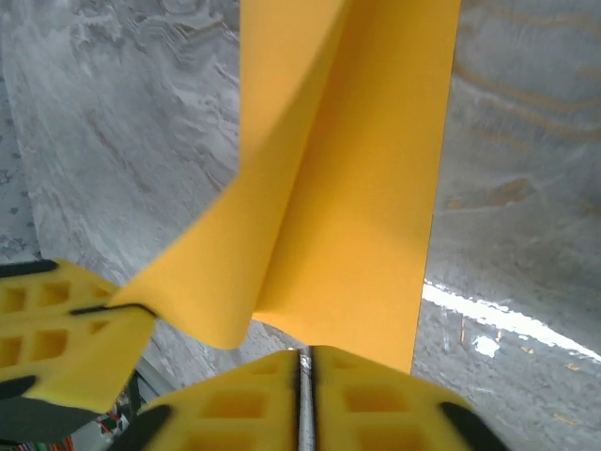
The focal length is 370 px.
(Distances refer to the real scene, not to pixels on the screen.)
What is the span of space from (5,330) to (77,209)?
312mm

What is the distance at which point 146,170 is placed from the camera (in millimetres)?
254

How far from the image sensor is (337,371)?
2.97 inches

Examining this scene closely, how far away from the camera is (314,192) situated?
151mm

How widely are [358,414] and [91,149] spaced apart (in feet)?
1.125

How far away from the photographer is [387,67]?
118mm

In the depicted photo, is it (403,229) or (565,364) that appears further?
(403,229)

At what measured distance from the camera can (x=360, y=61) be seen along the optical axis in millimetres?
124

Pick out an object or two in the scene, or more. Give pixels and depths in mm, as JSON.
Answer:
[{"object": "paper", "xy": [357, 188], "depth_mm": 136}]

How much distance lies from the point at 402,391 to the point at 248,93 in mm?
141

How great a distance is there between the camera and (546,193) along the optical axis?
9.5cm

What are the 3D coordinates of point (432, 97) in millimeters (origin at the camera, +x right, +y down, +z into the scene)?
(39, -39, 110)

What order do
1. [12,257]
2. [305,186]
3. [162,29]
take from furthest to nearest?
[12,257] > [162,29] > [305,186]

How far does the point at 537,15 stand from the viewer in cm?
8.9

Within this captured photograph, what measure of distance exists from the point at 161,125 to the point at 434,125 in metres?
0.176

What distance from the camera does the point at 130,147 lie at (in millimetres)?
265

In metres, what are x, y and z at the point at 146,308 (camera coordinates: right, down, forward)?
(-0.058, 0.031, 0.135)

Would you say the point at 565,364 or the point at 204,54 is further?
the point at 204,54
